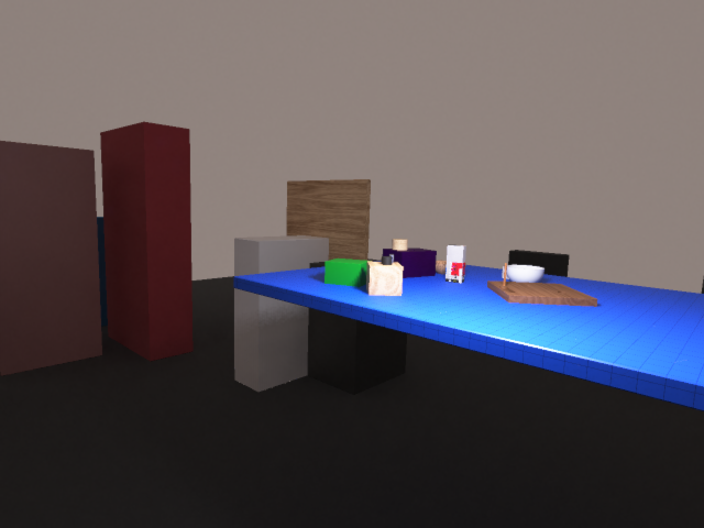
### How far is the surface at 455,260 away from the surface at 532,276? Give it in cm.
18.9

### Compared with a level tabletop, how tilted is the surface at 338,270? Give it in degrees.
90

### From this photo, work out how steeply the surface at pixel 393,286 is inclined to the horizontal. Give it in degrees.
90

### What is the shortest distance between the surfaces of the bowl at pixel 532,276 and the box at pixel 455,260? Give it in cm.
11.1

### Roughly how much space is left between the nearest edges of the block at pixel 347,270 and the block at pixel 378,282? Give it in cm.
2.0

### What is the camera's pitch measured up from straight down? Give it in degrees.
83

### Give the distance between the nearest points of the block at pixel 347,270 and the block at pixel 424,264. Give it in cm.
10.7

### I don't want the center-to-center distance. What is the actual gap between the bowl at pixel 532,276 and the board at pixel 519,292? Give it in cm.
4.2

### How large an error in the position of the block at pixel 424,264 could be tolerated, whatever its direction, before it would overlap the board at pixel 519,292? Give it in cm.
17.9

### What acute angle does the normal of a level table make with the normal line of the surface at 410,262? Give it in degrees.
90

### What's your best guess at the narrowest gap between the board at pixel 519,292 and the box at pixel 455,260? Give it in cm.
6.6

